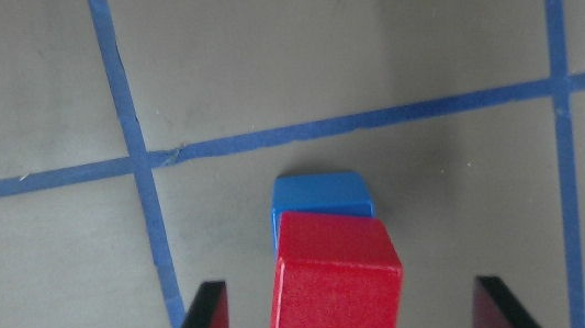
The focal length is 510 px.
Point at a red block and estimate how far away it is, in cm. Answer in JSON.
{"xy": [338, 273], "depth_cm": 19.5}
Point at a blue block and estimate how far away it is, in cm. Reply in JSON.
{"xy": [334, 193], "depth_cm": 25.6}
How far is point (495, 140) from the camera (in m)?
0.29
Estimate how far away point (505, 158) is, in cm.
29.0
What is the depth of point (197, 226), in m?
0.29
